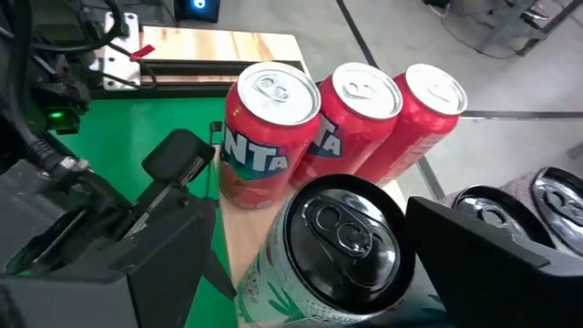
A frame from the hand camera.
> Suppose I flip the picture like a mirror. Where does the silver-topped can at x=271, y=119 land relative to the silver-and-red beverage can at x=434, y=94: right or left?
right
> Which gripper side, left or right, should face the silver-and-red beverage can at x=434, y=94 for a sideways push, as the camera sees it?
right
